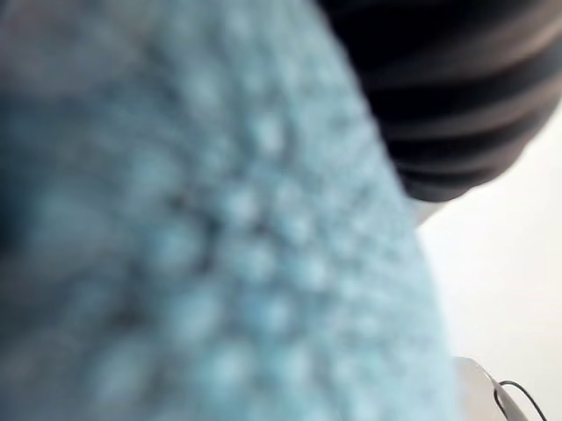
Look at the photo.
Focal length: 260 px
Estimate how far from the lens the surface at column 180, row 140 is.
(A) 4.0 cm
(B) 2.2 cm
A

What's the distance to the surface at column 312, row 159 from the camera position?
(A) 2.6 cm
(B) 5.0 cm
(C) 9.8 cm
B

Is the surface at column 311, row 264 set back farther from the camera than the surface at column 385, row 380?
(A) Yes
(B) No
B

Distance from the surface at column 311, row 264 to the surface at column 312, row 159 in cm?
2.1 cm.

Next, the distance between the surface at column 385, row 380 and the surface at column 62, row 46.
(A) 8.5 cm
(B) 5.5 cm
A

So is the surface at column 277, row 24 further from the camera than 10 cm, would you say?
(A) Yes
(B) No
B

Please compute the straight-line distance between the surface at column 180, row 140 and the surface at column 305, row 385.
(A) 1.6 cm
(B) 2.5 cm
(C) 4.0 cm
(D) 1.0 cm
C

